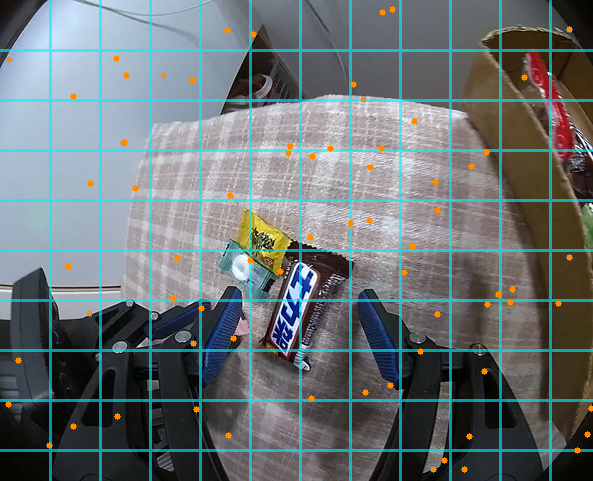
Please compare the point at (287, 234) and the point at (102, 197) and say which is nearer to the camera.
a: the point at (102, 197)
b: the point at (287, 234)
b: the point at (287, 234)
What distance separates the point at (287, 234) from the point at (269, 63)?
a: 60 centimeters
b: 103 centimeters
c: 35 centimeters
a: 60 centimeters
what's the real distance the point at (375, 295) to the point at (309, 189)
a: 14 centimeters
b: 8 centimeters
b: 8 centimeters
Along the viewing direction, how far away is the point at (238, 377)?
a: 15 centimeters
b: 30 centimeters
a: 15 centimeters
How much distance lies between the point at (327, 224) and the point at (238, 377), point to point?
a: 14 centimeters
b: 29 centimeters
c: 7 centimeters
a: 14 centimeters
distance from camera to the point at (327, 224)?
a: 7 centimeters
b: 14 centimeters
b: 14 centimeters
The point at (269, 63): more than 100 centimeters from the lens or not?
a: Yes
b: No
b: No
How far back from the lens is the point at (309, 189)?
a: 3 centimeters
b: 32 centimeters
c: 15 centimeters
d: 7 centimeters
c: 15 centimeters
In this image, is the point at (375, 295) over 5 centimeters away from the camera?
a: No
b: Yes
b: Yes
